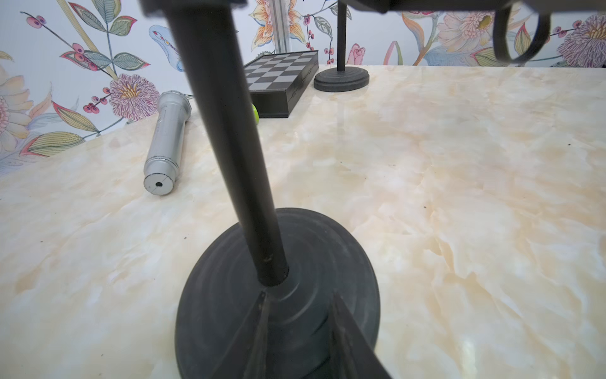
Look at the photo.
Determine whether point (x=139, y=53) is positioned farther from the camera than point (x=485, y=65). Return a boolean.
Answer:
False
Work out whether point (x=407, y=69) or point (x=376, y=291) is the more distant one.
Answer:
Point (x=407, y=69).
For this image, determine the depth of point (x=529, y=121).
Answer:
25.5 centimeters.
